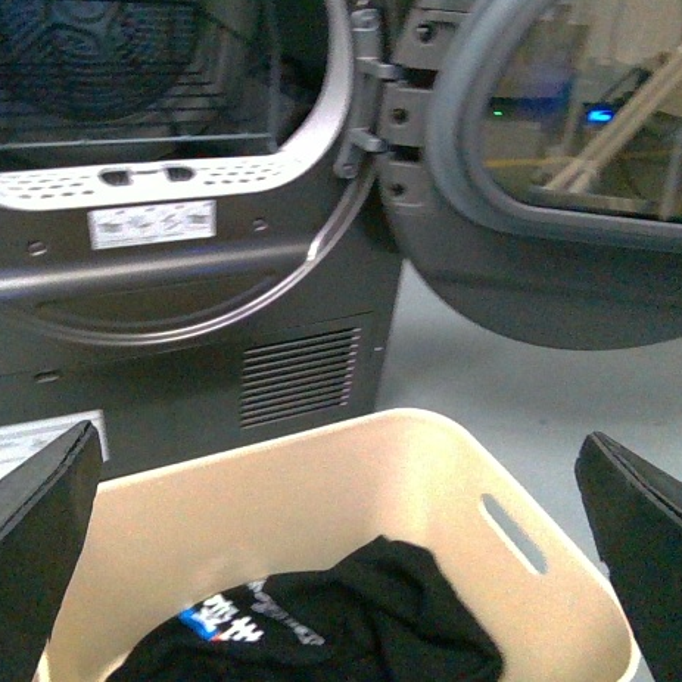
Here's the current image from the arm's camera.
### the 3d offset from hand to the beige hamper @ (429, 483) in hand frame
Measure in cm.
12 centimeters right / 30 centimeters down / 30 centimeters forward.

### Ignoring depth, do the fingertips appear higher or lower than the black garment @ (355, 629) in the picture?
Higher.

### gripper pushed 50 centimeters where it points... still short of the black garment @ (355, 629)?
No.

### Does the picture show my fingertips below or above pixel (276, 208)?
Below.

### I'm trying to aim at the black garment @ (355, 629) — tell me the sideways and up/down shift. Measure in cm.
5 centimeters right / 37 centimeters down.

